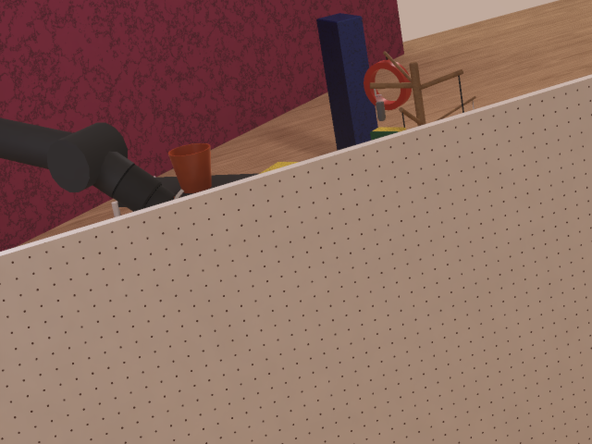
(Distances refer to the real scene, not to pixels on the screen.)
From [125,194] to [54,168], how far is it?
126mm

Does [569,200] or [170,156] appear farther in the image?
[170,156]

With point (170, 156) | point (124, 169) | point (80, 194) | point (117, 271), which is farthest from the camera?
point (80, 194)

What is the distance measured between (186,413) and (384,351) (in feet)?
1.20

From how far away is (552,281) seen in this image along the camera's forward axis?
7.755 feet

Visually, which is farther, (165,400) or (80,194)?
(80,194)

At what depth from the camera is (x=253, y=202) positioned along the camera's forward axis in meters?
2.05

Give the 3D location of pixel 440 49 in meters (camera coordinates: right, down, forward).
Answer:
(0.839, -1.000, 7.594)

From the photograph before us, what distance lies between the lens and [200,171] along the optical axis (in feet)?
8.50

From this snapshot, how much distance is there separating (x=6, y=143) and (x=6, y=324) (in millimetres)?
422

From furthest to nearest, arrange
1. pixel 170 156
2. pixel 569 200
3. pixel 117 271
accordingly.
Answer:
pixel 170 156, pixel 569 200, pixel 117 271

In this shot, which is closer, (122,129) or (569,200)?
(569,200)

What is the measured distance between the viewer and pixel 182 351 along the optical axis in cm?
205.1

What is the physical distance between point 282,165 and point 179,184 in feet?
0.69

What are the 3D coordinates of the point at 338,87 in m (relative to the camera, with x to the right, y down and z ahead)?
(0.178, -0.568, 5.533)

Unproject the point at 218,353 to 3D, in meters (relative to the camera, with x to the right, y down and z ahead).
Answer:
(-0.123, 0.209, 2.081)

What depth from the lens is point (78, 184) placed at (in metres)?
2.11

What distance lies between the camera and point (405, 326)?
2.24 m

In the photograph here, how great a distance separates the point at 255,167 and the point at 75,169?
12.238ft

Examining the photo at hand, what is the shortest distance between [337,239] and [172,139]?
396.5cm

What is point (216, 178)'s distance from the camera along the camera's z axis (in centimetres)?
267.7

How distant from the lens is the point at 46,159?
2163 millimetres

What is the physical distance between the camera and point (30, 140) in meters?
2.19
